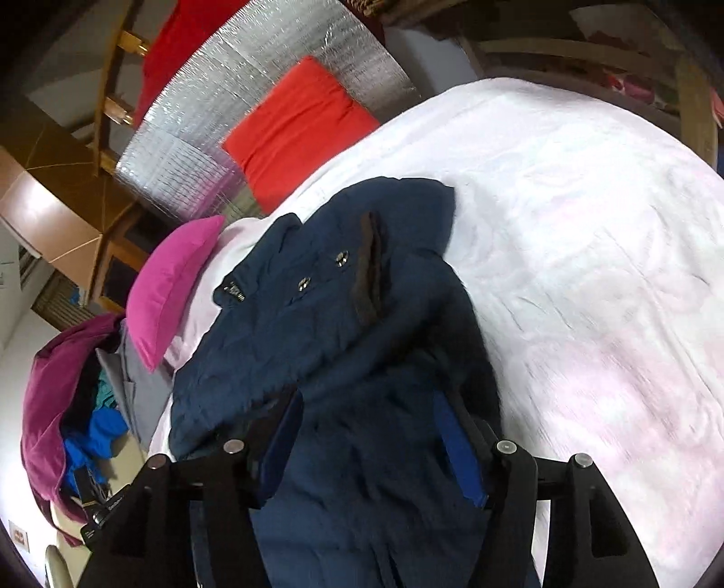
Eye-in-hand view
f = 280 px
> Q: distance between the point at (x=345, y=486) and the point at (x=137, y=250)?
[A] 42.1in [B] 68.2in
A
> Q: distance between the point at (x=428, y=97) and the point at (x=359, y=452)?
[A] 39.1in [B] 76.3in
A
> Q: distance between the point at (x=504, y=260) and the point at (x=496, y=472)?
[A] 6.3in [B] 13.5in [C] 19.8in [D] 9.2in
A
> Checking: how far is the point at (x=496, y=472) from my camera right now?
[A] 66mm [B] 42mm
A
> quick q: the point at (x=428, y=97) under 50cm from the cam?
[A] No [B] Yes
A
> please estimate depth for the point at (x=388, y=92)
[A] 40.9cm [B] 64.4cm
B
